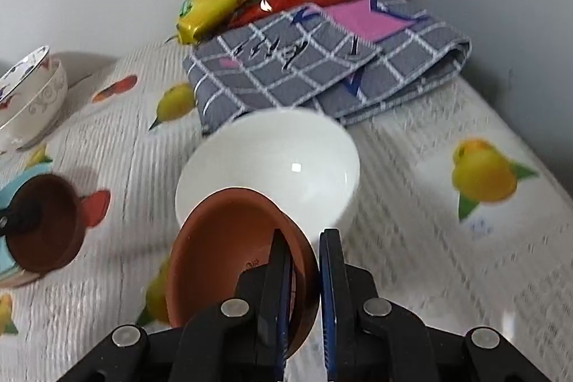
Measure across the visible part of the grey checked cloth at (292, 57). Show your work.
True size ≈ 17.1 cm
Edge pixels: (194, 90), (356, 37)
Apparent size = √((356 − 194)² + (90 − 37)²) = 170 px
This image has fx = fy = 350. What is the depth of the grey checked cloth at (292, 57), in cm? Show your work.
Depth = focal length × true size / apparent size = 350 × 17.1 / 170 = 35.2 cm
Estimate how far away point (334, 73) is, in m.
0.320
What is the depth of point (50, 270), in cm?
17.4
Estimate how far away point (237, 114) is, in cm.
27.2
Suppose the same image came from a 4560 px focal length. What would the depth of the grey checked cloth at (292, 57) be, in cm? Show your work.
Depth = focal length × true size / apparent size = 4560 × 17.1 / 170 = 458.7 cm
